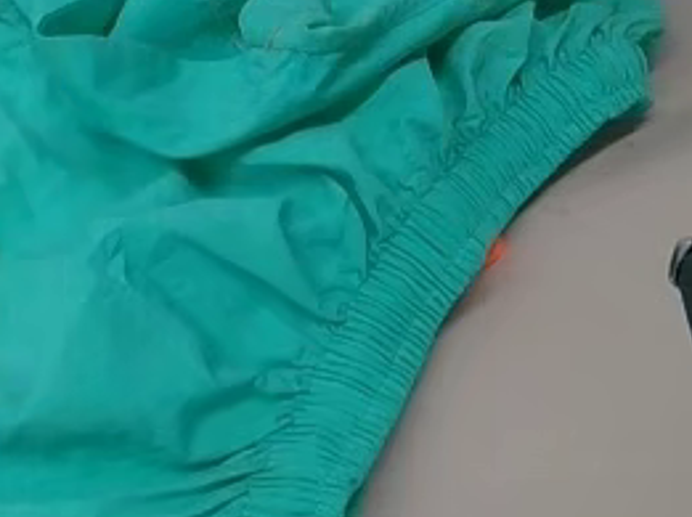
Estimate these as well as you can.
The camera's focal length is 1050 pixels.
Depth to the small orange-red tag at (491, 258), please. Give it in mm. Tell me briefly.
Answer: 323 mm.
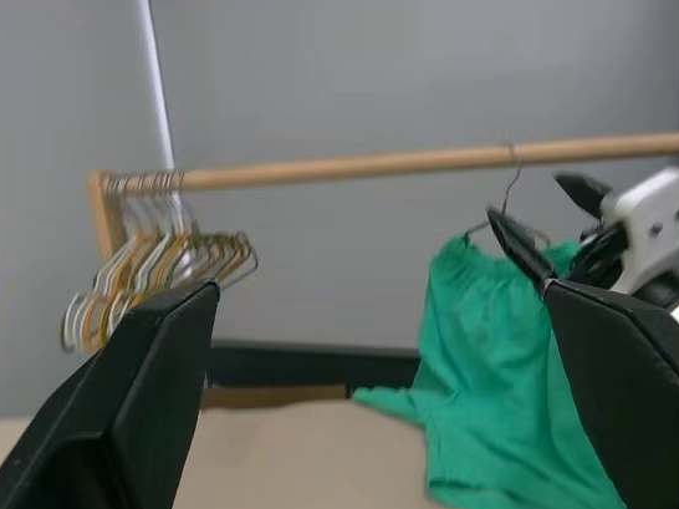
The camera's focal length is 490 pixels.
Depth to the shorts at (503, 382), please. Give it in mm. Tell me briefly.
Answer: 531 mm.
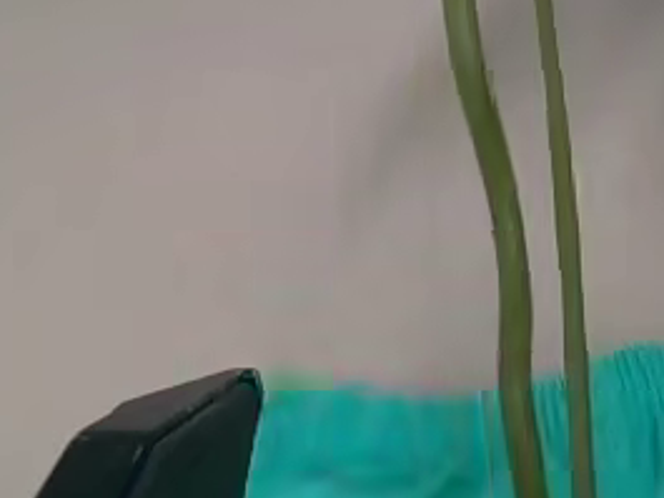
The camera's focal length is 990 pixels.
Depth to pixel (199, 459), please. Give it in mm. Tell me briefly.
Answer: 86 mm.
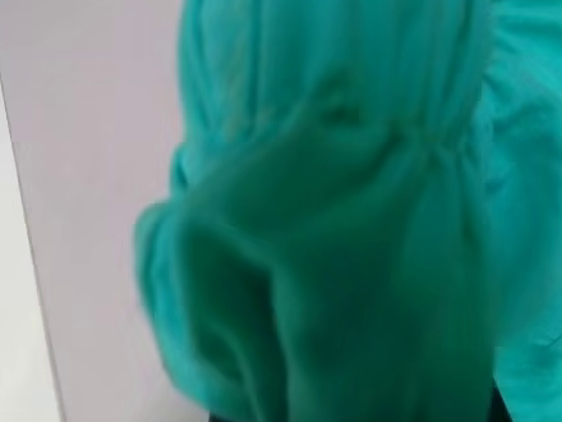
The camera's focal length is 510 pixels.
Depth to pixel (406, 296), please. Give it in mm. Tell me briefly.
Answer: 79 mm.
